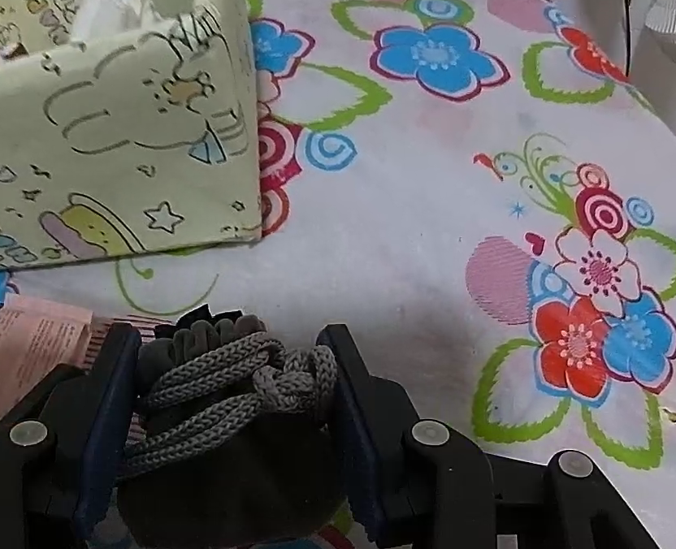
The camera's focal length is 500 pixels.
The z-distance from the camera to the spot at pixel (207, 413) is 0.090 m.
The z-distance from the camera to the spot at pixel (41, 440) is 0.068 m.
For the spot at pixel (210, 361) versus the spot at pixel (500, 443), the deeper object is the spot at pixel (500, 443).
From where the picture was taken, the spot at pixel (622, 391) is about 0.156 m away.
